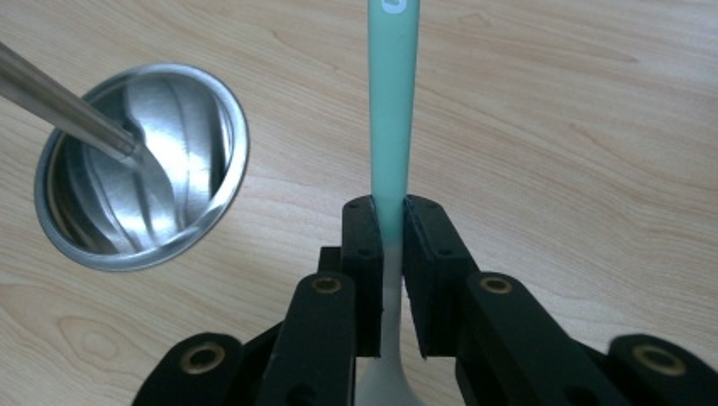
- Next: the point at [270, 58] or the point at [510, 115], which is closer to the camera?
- Of the point at [270, 58] and the point at [510, 115], the one in front from the camera's view is the point at [510, 115].
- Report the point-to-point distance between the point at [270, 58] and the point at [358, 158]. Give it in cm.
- Straight-line distance, the point at [270, 58] to the point at [358, 158]: 10.1 centimeters.
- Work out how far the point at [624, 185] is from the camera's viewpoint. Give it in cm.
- The point at [624, 185] has a depth from the camera of 20.2 centimeters.
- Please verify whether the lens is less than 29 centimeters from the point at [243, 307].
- yes
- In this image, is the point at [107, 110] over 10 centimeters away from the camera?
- yes
